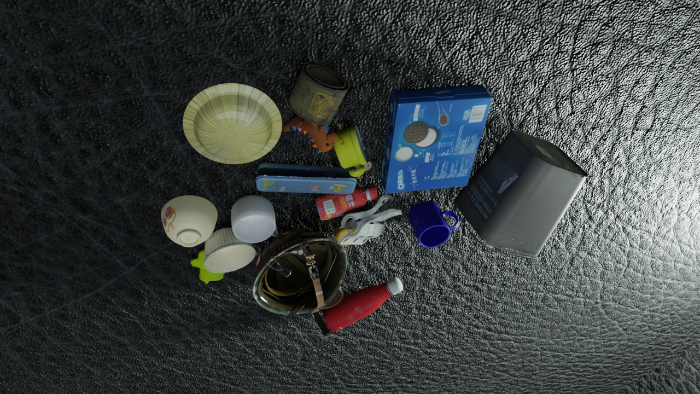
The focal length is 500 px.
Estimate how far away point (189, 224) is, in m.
1.03
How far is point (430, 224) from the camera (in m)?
1.18
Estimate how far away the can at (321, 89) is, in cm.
90.0
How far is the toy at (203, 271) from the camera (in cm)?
119.4
